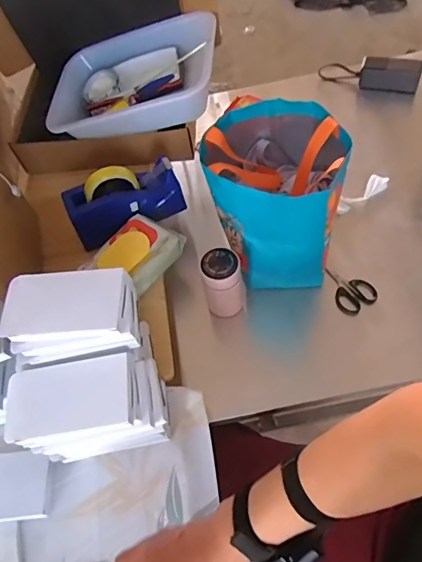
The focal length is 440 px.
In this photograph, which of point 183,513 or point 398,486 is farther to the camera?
point 183,513

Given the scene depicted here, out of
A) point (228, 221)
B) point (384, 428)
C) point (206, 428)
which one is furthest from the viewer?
point (228, 221)

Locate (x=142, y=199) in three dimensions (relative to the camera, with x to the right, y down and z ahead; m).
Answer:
(-0.121, -0.145, 0.785)

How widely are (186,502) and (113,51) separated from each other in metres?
0.869

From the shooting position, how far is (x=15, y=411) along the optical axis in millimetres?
533

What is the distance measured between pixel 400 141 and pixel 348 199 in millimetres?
210

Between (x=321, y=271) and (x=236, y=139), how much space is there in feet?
0.883

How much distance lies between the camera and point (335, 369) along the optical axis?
788 mm

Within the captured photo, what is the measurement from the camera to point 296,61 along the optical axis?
200.6 centimetres

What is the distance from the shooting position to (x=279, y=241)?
2.210 feet

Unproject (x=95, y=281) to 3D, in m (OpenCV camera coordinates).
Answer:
(-0.145, 0.000, 0.557)

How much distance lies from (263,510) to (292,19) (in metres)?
2.240

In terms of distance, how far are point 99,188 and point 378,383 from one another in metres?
0.569

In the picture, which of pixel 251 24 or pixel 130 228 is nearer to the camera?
pixel 130 228

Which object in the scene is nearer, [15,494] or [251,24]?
[15,494]

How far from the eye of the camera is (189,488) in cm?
59.9

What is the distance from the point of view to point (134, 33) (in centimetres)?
91.3

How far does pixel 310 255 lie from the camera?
703mm

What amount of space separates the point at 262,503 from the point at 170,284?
1.767 feet

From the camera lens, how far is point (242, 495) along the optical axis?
45.3cm

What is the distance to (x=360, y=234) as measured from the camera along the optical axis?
32.81 inches

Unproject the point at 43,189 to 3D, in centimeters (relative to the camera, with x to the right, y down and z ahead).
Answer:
(-34.0, -18.5, 90.3)

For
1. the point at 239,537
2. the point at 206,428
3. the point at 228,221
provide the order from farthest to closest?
the point at 228,221
the point at 206,428
the point at 239,537
